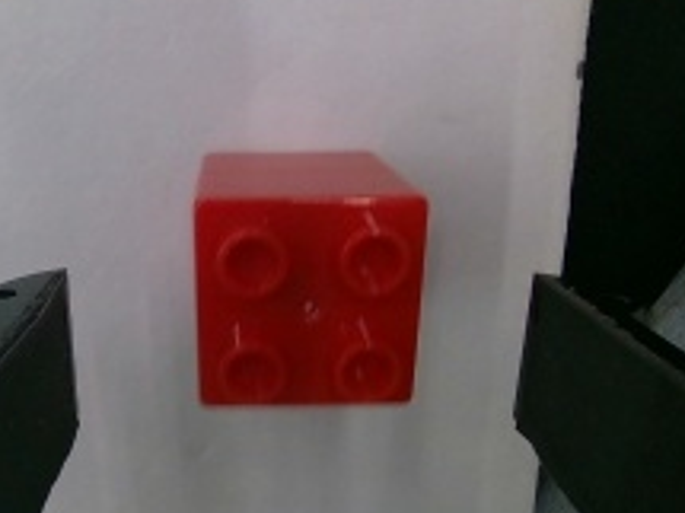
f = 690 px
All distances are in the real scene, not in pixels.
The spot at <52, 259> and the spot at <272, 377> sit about 61mm from each other.
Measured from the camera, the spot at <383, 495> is 158mm away.
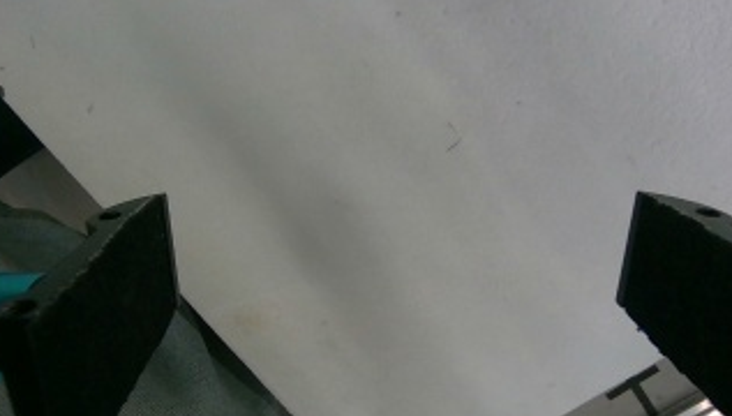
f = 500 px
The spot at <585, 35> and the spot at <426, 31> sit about 46mm from each other.
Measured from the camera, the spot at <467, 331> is 168mm away.
